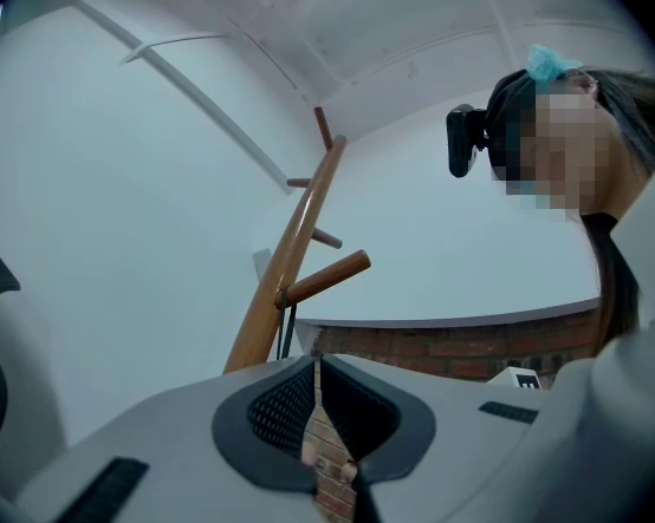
Which would the camera see as farther away: pixel (468, 241) or pixel (251, 154)? Reply in plain English.
As for pixel (468, 241) and pixel (251, 154), the farther away is pixel (251, 154).
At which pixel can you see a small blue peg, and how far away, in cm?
I can't find the small blue peg in this picture.
